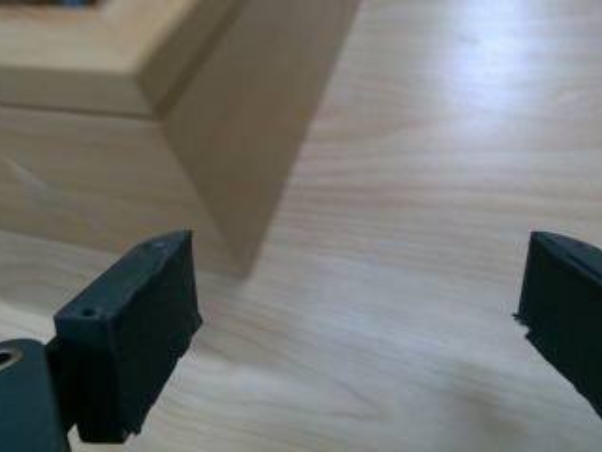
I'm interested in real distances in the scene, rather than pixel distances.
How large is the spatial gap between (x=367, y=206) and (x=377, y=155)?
28mm

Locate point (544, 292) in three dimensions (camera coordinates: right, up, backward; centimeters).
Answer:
(5.1, -1.4, -8.2)

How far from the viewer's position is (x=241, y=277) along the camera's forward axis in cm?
15.3

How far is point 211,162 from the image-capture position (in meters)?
0.121

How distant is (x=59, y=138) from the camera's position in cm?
11.4

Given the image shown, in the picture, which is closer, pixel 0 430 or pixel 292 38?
pixel 0 430

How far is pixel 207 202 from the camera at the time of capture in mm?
122

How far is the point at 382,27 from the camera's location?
0.236m

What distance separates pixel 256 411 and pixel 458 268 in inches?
3.23

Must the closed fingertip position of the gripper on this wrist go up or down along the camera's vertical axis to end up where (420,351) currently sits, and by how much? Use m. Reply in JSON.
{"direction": "down", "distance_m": 0.033}

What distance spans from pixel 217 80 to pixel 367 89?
4.34 inches

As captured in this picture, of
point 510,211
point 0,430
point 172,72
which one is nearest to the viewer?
point 0,430

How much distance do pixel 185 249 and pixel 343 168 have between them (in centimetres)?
10.5

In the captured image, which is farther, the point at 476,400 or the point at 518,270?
the point at 518,270

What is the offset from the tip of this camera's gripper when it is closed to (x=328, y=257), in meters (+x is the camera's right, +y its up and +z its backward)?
(-0.005, -0.005, -0.042)

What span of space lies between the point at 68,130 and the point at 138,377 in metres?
0.072

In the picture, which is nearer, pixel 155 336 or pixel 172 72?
pixel 155 336

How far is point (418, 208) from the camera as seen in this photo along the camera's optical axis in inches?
6.28

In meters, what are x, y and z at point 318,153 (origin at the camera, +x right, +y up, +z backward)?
(0.008, 0.033, -0.186)

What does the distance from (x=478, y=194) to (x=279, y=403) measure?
10.7cm

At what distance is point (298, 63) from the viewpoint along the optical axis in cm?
17.2

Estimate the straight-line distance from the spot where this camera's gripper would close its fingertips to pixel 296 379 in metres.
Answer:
0.048

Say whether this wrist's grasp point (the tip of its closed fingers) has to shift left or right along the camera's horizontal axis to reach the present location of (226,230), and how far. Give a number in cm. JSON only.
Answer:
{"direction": "left", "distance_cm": 3.9}

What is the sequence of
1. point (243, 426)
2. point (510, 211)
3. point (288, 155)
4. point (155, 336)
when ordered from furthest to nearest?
point (288, 155), point (510, 211), point (243, 426), point (155, 336)

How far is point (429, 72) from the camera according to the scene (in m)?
0.206

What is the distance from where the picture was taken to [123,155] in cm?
11.1

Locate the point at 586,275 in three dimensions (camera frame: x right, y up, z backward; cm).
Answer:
(5.1, -0.9, -7.0)
